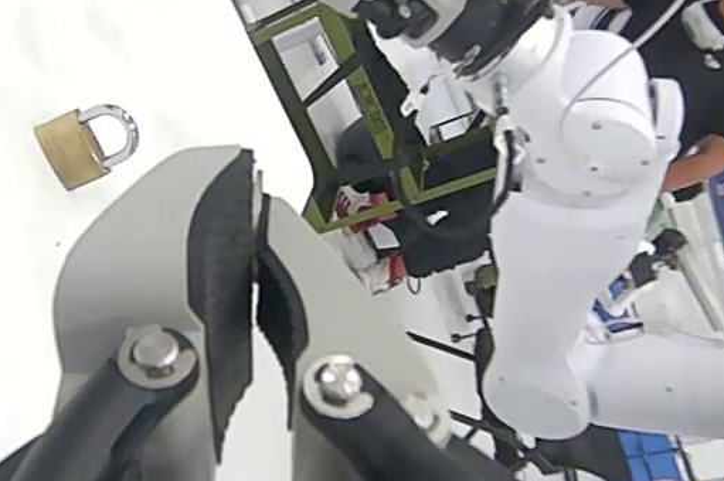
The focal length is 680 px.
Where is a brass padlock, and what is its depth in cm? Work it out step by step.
Location: (78, 160)
Endpoints: (77, 111), (106, 173)
Size in the image = √((106 - 77)² + (173 - 111)²) = 68 px
Physical size ≈ 4.2 cm
Depth = focal length · physical size / size in the image = 680 · 4.2 / 68 = 42.0 cm
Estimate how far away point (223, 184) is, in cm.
11.6
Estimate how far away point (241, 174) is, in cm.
12.1
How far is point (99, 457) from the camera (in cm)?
7.9
